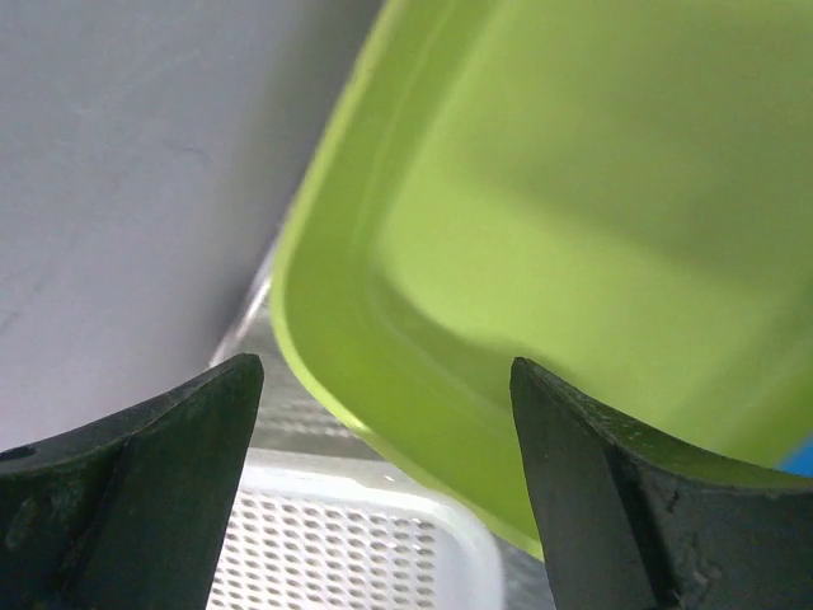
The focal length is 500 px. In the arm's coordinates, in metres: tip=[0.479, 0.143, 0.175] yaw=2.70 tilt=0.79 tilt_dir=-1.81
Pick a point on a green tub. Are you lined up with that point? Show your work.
Green tub: at (572, 229)
Spot straight below the gripper: (464, 313)
Error right in the picture ≈ 0.061 m
Error up in the picture ≈ 0.050 m
Picture right, in the arm's axes = (cos(yaw), sin(yaw)) = (cos(2.70), sin(2.70)) = (-0.904, 0.427)
Picture up, in the arm's axes = (-sin(yaw), cos(yaw)) = (-0.427, -0.904)
Move = error right · picture right + error up · picture up = 0.061 · (-0.904, 0.427) + 0.050 · (-0.427, -0.904) = (-0.076, -0.019) m
New position = tip + move = (0.479, 0.143) + (-0.076, -0.019) = (0.403, 0.124) m
Length of the move = √((-0.076)² + (-0.019)²) = 0.078 m
Lined up (within 0.02 m)? 0.078 ≥ 0.02, so no
